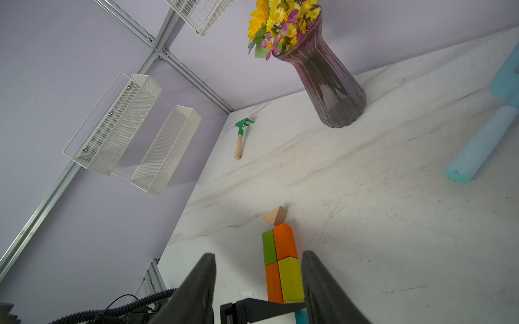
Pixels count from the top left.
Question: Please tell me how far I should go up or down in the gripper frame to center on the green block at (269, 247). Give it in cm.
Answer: Down by 23.0 cm.

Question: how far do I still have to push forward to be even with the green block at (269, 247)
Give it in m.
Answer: 0.194 m.

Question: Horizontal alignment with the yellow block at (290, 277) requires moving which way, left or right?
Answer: Right.

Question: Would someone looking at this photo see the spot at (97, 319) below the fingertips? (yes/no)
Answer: Yes.

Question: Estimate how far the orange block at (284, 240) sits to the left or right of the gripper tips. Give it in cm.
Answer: Right by 5.2 cm.

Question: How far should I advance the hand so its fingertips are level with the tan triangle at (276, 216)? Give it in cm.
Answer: 23.8 cm.

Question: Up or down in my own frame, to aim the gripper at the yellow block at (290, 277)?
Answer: Down.

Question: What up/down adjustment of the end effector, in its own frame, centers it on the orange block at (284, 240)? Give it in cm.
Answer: Down by 20.5 cm.

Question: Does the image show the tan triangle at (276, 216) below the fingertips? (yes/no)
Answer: No.

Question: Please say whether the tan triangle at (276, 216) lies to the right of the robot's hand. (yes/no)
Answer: Yes.

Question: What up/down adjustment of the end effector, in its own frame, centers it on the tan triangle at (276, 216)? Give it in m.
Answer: Down by 0.194 m.

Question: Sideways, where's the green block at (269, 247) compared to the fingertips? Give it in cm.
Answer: Right by 2.4 cm.

